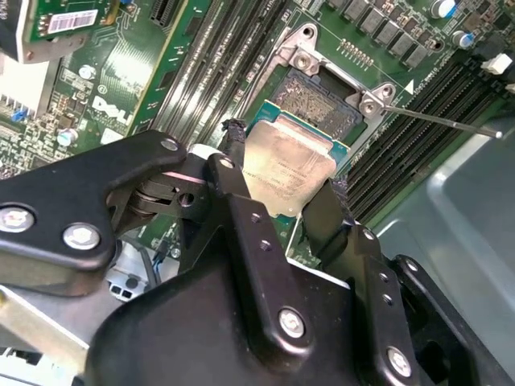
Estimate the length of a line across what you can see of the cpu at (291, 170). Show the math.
Actual size ≈ 4.1 cm
Edge pixels: (245, 143), (320, 187)
Size in the image = √((320 − 245)² + (187 − 143)²) = 87 px
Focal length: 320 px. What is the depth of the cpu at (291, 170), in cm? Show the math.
Distance from the camera = focal length × actual size / size in the image = 320 × 4.1 / 87 = 15.1 cm
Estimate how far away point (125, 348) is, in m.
0.050
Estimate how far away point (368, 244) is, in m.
0.115
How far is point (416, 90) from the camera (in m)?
0.179
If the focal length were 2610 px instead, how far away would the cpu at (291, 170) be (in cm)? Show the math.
Distance from the camera = focal length × actual size / size in the image = 2610 × 4.1 / 87 = 123.0 cm
